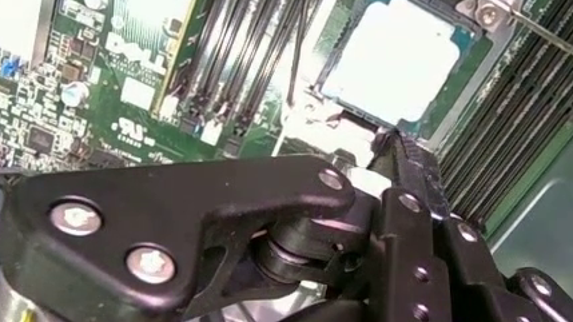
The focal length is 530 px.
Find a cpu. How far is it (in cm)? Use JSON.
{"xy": [398, 58], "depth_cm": 22.1}
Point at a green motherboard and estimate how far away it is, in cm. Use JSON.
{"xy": [139, 16], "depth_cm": 22.2}
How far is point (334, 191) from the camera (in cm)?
11.4
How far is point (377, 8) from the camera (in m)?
0.210
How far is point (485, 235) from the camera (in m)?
0.271
